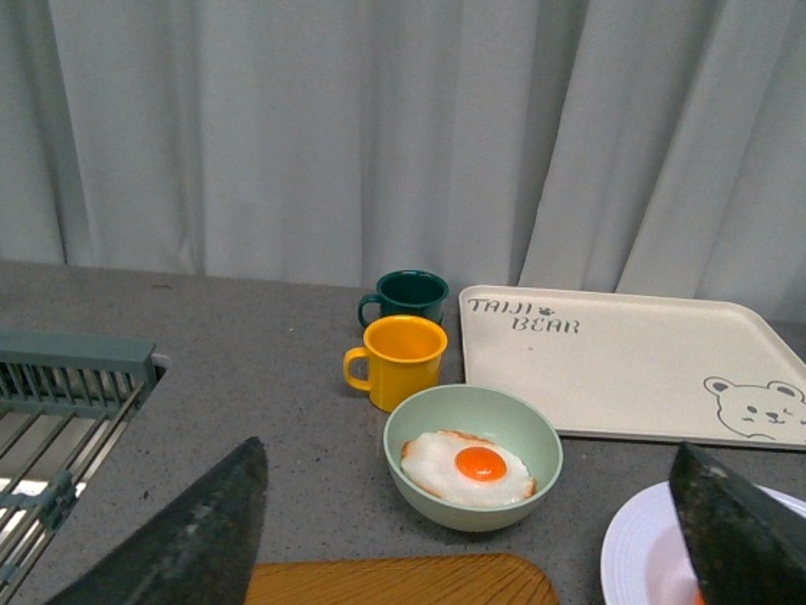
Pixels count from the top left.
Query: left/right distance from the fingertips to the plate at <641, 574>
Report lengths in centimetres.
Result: Right by 14 centimetres
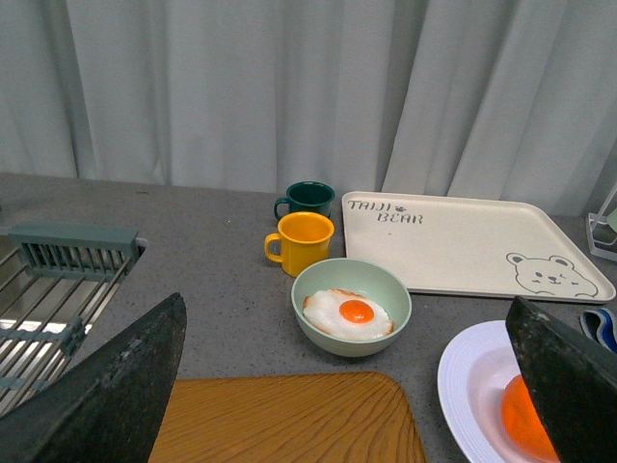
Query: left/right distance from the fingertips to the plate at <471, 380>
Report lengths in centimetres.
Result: Right by 16 centimetres
